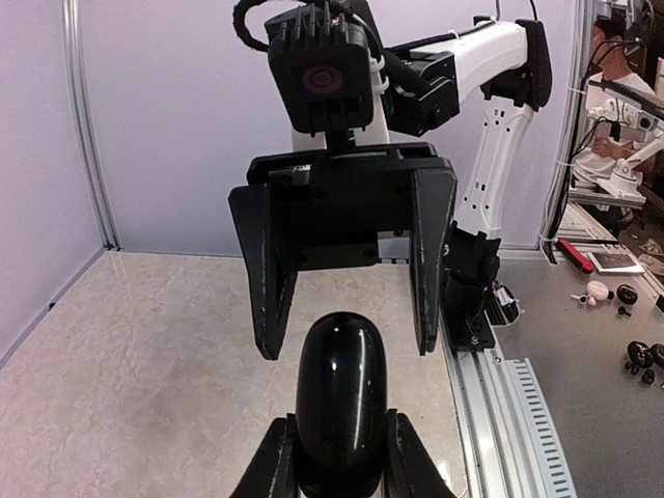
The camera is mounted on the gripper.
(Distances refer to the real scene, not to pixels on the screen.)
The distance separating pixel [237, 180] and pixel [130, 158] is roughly 10.1 inches.
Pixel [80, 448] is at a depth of 13.0 inches.
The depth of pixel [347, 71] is 4.7 inches.
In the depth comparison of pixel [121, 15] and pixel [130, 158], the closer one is pixel [121, 15].
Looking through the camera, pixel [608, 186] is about 41.6 inches away.
